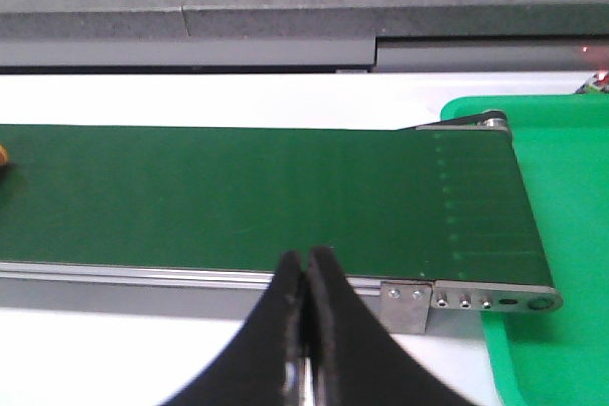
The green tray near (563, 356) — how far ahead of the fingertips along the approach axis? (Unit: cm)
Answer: 18.4 cm
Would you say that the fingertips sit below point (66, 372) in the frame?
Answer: no
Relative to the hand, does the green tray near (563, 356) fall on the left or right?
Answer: right
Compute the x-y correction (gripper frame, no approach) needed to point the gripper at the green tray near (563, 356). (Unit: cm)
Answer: right 18.0 cm; down 18.8 cm
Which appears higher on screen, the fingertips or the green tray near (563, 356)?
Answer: the fingertips
